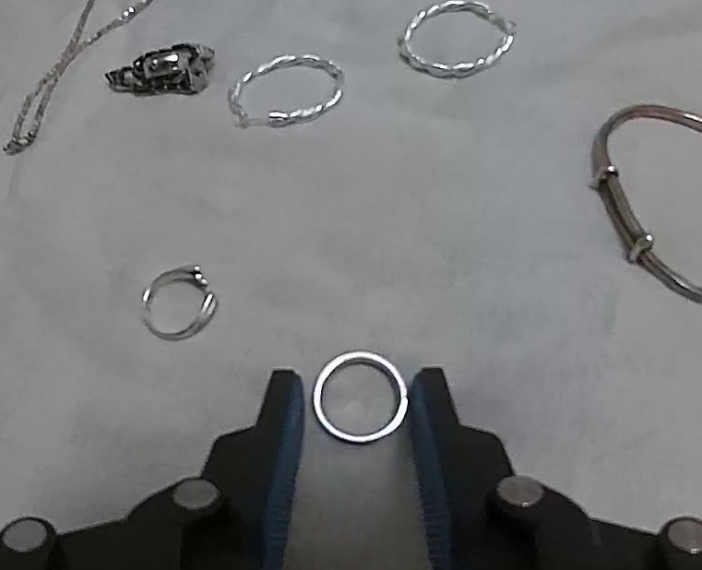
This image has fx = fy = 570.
The distance from the camera to the spot at pixel (77, 368) is 13 cm.
Between the spot at pixel (539, 456) and the spot at pixel (398, 293), the one closer to the camera is the spot at pixel (539, 456).
Taking depth into account, the spot at pixel (539, 456) and the spot at pixel (398, 293) are 5 cm apart.
Measured from the camera, the closer of the spot at pixel (69, 362) and the spot at pixel (67, 19) is the spot at pixel (69, 362).
Of the pair the spot at pixel (491, 278) and the spot at pixel (33, 172), the one farther out is the spot at pixel (33, 172).
A string stretched from the spot at pixel (491, 278) to the spot at pixel (33, 172) would measure 15 cm.
